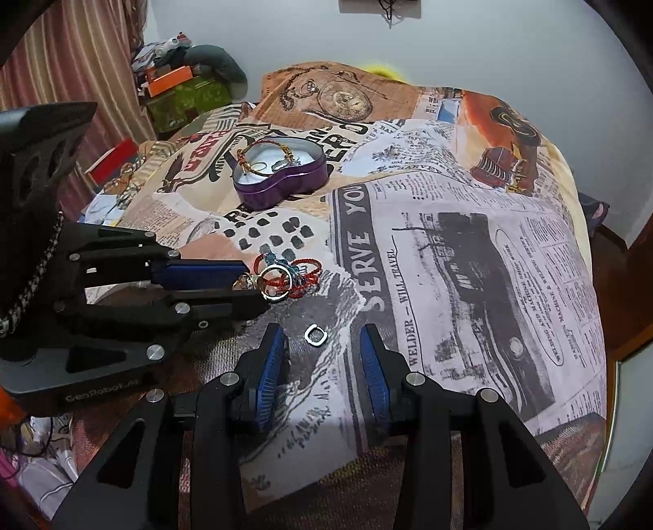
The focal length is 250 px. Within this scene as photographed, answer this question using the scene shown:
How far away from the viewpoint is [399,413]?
0.213ft

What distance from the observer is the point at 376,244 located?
0.553ft

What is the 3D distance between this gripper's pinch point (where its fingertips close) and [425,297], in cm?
6.5

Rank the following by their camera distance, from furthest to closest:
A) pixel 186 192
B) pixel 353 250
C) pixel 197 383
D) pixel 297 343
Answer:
1. pixel 186 192
2. pixel 353 250
3. pixel 297 343
4. pixel 197 383

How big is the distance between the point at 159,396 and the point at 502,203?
30.1 cm

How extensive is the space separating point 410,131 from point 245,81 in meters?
1.585

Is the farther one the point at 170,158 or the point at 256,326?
the point at 170,158

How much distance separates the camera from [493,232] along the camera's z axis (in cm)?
18.4

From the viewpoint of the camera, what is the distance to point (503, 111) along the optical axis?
16.12 inches

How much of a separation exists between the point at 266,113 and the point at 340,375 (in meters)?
0.574

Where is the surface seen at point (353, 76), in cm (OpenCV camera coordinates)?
(9.2, -50.8, 51.6)

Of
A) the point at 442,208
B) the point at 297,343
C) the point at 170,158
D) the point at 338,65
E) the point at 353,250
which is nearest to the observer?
the point at 297,343

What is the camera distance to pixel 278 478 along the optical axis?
0.213ft

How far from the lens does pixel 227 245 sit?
0.560 feet

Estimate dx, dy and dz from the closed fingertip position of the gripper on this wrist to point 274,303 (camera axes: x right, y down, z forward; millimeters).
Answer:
(-26, -17, 10)

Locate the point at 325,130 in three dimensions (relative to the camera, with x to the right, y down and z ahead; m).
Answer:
(0.010, -0.198, 0.322)

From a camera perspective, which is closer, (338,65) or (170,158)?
(170,158)

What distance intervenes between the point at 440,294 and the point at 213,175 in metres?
0.307

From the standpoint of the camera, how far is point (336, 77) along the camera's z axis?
492 millimetres

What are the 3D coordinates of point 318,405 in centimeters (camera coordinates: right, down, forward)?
(0.0, 5.7, 9.6)

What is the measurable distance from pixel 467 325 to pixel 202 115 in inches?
51.06

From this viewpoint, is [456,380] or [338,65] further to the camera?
[338,65]

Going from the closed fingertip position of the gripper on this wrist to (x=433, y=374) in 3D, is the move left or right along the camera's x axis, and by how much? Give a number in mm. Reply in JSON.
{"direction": "right", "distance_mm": 56}

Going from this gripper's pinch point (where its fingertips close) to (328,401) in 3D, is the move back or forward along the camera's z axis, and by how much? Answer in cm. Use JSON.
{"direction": "back", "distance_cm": 3.2}

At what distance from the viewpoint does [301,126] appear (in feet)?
1.541

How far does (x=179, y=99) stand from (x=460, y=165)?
1567 mm

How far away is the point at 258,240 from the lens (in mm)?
172
